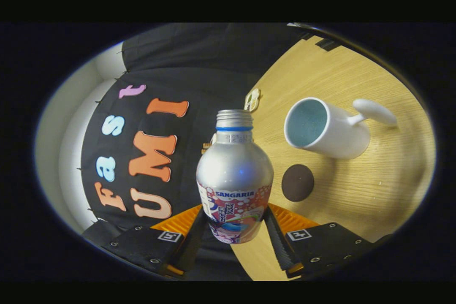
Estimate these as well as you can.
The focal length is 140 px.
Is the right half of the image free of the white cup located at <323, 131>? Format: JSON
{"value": "no"}

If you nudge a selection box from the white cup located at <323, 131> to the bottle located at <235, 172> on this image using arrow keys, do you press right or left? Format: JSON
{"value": "left"}

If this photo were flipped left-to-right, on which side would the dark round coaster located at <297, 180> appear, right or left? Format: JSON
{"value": "left"}

